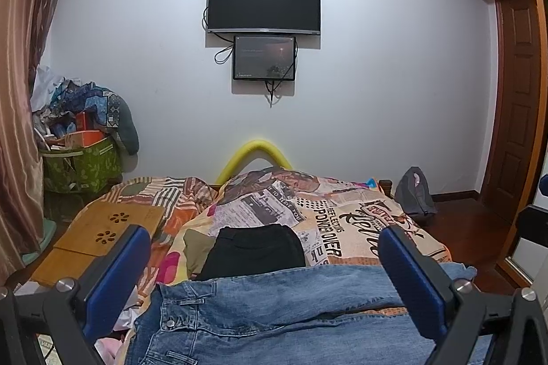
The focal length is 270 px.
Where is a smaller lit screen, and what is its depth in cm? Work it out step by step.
Position in the image: (264, 58)
Edge pixels: (233, 57), (294, 57)
Apparent span = 294 - 233 = 61 px
True span ≈ 38.9 cm
Distance from the camera = focal length × true span / apparent span = 270 × 38.9 / 61 = 172.2 cm
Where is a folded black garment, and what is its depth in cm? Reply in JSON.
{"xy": [258, 250], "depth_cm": 65.8}
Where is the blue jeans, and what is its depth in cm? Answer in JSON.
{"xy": [263, 343], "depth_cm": 37.1}
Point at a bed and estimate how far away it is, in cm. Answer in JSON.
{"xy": [351, 219], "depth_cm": 84.8}
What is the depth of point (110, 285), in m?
0.08
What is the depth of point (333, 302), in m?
0.43
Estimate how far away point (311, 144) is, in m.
1.91
